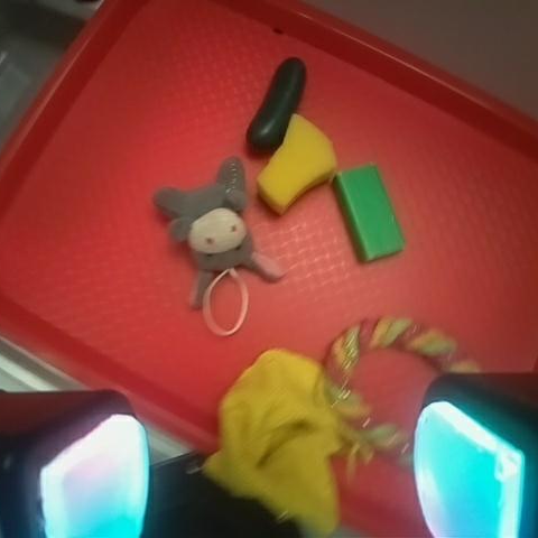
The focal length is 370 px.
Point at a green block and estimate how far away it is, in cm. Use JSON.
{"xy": [367, 206], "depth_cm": 24.0}
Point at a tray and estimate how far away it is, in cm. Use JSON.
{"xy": [70, 266], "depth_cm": 24.4}
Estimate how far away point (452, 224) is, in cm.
25.6
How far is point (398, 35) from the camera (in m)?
0.264
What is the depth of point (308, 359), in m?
0.238
